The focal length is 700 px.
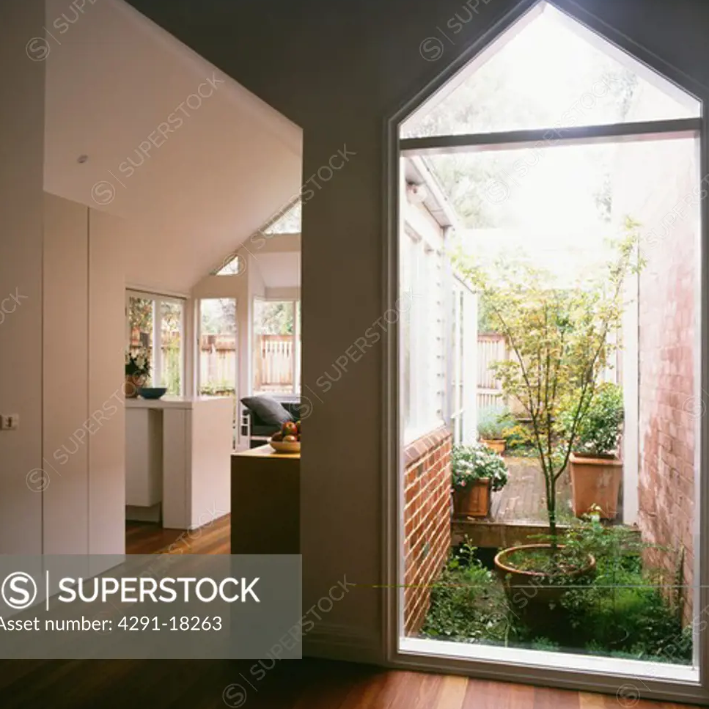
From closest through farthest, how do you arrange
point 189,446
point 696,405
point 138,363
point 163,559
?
point 696,405
point 163,559
point 189,446
point 138,363

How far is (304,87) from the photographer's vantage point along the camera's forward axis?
3.02 m

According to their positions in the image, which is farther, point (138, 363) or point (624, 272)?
point (138, 363)

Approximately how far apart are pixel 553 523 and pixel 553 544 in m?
0.11

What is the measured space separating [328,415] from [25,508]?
1727 mm

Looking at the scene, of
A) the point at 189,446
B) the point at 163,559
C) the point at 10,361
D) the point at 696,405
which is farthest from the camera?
the point at 189,446

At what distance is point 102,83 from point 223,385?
530 cm

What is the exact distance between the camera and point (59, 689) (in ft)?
8.79

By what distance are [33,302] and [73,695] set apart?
6.27 feet

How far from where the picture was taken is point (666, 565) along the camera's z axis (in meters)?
3.48

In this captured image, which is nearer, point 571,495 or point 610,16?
point 610,16

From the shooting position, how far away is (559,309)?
3.94m

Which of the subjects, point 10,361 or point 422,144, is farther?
point 10,361

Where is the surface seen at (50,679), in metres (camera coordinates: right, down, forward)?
(-1.20, 1.28, 2.77)

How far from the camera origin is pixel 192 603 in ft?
12.0

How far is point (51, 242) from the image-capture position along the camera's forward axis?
3.73 meters

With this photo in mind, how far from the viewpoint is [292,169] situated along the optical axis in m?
8.81

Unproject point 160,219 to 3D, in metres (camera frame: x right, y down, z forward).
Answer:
(-2.15, -1.50, 7.80)

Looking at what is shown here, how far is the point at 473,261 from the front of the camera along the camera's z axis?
4186mm

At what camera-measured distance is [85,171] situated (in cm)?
625

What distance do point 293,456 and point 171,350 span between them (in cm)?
668

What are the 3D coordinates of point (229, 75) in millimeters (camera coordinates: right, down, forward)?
(-550, -1229, 3100)

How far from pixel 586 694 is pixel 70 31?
15.8 ft
